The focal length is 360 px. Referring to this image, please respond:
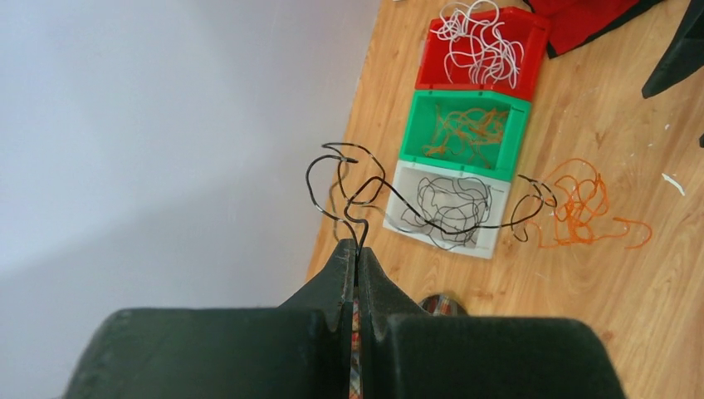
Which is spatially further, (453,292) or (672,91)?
(453,292)

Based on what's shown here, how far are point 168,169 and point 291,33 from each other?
33.6 cm

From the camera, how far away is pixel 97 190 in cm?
53.1

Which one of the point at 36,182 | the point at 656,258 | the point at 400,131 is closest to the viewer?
the point at 656,258

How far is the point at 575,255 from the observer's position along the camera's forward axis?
49.5 centimetres

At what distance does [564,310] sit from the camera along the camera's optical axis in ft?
1.634

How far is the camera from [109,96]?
1.670ft

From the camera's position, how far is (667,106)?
44.2 cm

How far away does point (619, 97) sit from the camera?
476 mm

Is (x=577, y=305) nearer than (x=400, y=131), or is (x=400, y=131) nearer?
(x=577, y=305)

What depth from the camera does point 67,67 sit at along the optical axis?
46.9 centimetres

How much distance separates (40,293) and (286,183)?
0.433 m

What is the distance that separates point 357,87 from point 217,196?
15.43 inches

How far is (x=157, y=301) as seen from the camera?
640 millimetres

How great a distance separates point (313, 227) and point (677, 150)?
66.0 centimetres

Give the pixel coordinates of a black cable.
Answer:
(369, 186)

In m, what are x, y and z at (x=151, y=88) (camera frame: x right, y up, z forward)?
(-0.316, 0.175, 0.542)

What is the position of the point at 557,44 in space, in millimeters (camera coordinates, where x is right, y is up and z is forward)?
(294, 234, 523)
